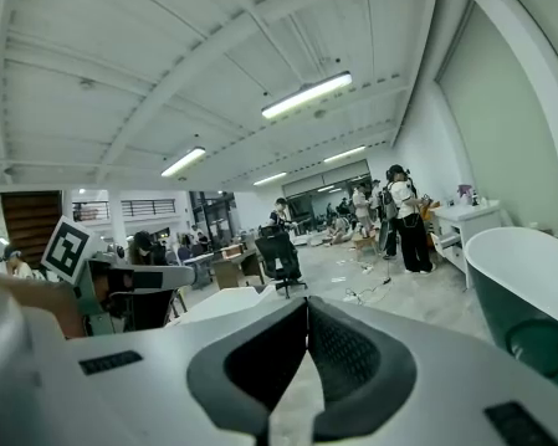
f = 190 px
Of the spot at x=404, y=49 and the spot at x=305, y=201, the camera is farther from the spot at x=305, y=201.
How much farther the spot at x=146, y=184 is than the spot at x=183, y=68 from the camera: 2.68 metres.
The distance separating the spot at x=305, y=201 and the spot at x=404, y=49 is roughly 4.01 metres.
